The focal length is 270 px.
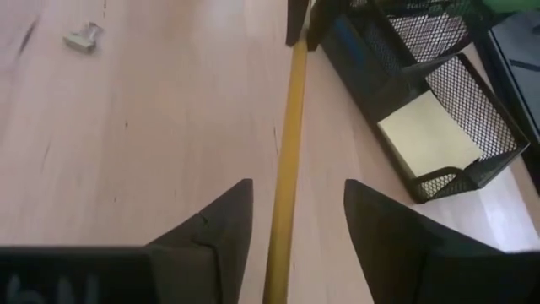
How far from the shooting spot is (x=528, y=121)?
316 mm

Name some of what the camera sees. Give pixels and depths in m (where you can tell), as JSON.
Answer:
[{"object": "pencil", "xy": [287, 169], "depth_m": 0.105}, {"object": "black mesh organizer", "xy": [472, 93]}]

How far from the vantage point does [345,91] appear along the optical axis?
25.5 cm

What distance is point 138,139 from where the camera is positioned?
171 mm

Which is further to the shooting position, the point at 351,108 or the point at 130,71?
the point at 351,108

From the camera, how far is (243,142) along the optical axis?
19.8 cm

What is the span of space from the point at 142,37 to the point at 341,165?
7.07 inches

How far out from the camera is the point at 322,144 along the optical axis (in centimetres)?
22.3

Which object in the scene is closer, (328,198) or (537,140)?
(328,198)

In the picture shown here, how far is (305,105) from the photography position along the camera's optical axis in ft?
0.758

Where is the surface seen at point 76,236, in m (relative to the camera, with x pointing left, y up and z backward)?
(0.101, -0.046, -0.142)

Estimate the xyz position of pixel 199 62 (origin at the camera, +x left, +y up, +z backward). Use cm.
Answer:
(5.3, 6.6, -20.9)

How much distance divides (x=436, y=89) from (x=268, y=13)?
185mm

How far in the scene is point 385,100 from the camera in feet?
0.785

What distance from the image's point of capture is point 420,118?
0.830 feet

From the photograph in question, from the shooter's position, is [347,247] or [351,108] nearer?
[347,247]

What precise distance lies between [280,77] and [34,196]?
7.17 inches

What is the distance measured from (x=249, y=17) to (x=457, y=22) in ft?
0.582
